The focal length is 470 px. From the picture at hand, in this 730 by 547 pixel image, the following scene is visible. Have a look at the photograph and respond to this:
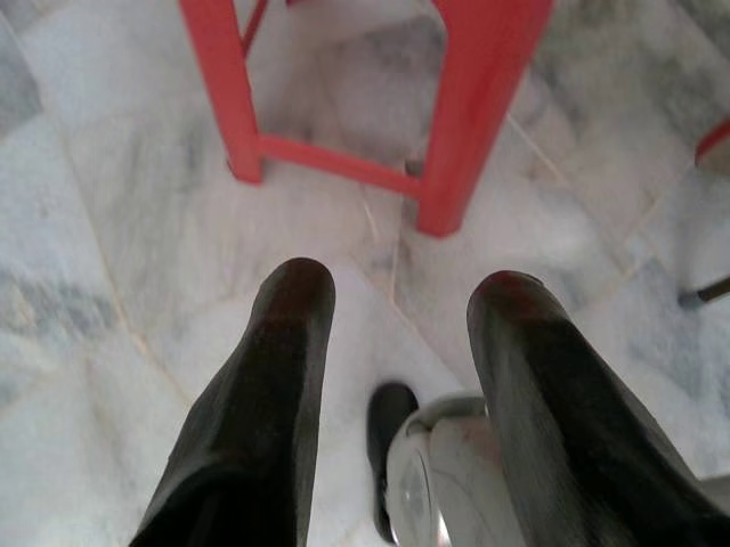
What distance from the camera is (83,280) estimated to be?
64.5cm

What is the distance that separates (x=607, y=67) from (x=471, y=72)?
1.766 feet

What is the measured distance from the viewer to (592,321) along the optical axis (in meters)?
0.650

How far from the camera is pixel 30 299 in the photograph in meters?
0.640

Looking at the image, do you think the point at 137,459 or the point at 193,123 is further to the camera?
the point at 193,123

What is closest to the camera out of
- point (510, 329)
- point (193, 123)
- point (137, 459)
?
point (510, 329)

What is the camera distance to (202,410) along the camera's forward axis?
0.065 m

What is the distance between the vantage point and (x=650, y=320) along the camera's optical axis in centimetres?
65.3

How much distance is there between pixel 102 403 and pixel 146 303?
143 millimetres

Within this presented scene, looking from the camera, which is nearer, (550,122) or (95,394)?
(95,394)

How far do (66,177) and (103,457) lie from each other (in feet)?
1.309

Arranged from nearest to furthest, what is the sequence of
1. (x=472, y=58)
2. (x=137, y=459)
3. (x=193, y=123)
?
(x=472, y=58) → (x=137, y=459) → (x=193, y=123)

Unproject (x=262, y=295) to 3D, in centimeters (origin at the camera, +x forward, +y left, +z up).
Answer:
(9.2, 2.0, -0.5)

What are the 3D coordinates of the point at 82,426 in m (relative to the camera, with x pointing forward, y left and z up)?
(0.611, 0.375, -0.207)

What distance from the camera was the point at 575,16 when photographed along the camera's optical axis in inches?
29.40

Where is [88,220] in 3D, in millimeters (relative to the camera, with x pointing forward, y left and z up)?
(661, 397, 72)

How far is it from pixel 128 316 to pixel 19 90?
1.290ft

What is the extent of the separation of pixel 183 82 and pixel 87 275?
31.8cm

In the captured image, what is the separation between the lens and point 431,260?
25.91 inches

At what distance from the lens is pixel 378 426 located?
0.585 m

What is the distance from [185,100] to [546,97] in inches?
21.77

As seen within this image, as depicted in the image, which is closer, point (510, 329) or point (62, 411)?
point (510, 329)

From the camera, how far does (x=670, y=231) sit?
2.227 ft
